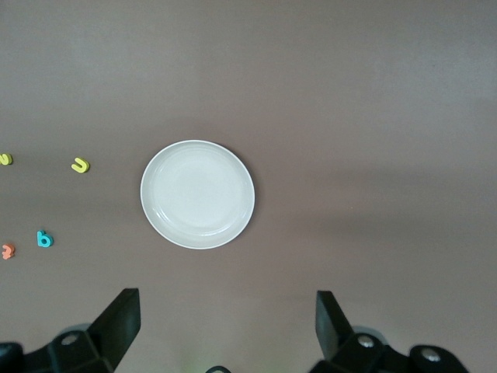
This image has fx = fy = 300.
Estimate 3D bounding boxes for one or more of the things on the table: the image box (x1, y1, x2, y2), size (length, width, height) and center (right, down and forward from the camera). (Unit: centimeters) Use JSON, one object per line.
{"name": "white plate", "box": [141, 140, 255, 249], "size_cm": [19.5, 19.5, 1.9], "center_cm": [-8.9, 1.7, 53.8]}

